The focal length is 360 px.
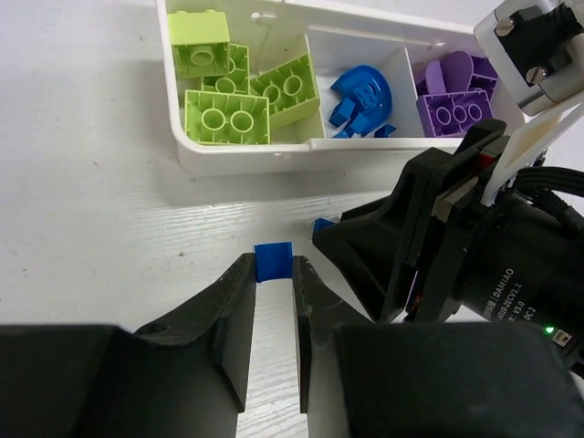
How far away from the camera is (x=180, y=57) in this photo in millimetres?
202

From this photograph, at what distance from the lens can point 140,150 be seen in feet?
0.733

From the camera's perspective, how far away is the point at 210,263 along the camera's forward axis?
0.747ft

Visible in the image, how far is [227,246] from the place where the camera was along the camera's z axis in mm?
234

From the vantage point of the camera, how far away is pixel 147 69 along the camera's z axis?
9.22 inches

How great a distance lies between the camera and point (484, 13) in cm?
39.2

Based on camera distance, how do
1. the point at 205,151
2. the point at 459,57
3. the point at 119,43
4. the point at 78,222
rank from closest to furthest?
the point at 205,151
the point at 78,222
the point at 119,43
the point at 459,57

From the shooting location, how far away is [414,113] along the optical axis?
267 mm

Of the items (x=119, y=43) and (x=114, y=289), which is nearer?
(x=114, y=289)

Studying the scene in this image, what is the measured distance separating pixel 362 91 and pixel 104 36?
18.0 centimetres

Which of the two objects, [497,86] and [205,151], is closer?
[205,151]

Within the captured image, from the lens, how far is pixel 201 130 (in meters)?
0.201

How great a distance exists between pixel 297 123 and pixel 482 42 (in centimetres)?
14.4

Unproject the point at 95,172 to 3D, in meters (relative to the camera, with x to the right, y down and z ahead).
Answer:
(-0.118, -0.031, 0.211)

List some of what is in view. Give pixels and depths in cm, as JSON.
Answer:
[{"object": "table", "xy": [91, 228], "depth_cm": 20.5}, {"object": "tray", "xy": [274, 157], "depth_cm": 20.5}, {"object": "blue brick", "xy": [273, 258], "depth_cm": 15.4}]

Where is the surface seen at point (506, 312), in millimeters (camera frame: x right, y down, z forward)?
(89, 37, 148)

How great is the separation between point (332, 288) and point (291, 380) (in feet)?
0.224

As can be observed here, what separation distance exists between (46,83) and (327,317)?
225mm
